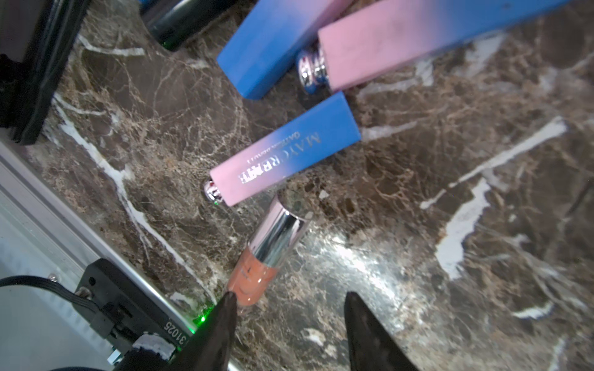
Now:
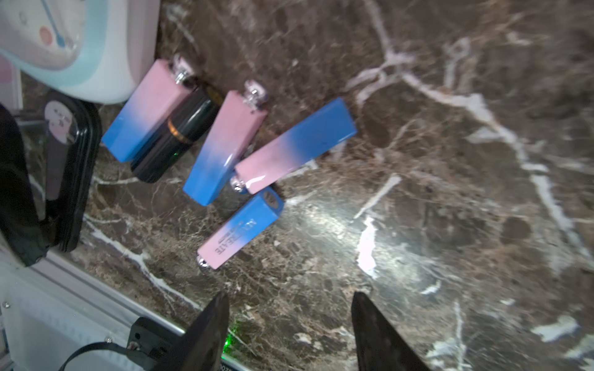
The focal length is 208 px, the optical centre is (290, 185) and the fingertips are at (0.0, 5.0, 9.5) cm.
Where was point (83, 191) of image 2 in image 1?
[58, 54]
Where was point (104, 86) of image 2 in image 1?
out of view
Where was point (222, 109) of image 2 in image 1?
out of view
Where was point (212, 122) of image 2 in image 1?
out of view
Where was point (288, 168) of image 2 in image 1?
[413, 50]
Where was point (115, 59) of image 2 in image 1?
out of view
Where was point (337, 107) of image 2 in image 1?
out of view
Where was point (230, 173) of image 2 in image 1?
[300, 50]
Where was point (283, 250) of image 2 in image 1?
[329, 208]
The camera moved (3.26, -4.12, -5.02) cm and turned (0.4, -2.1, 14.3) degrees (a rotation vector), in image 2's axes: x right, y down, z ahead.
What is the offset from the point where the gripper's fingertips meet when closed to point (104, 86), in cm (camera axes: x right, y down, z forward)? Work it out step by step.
In image 1: out of view, so can't triangulate
Estimated depth ≈ 11.3 cm
Right of the camera ≈ -10.1 cm
Down from the camera ≈ -5.1 cm
From the fingertips = (right, down, depth) - fingertips = (-10.1, -5.1, 11.3) - (0.0, 5.0, 9.5) = (-10.1, -10.1, 1.8) cm
Between the fingers? no
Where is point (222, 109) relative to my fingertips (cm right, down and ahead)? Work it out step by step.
In image 1: out of view, so can't triangulate
Estimated depth ≈ 11.3 cm
Right of the camera ≈ -3.7 cm
Down from the camera ≈ -3.9 cm
From the fingertips = (right, down, depth) - fingertips = (-3.7, -3.9, 11.3) - (0.0, 5.0, 9.5) = (-3.7, -8.9, 1.8) cm
Between the fingers? no
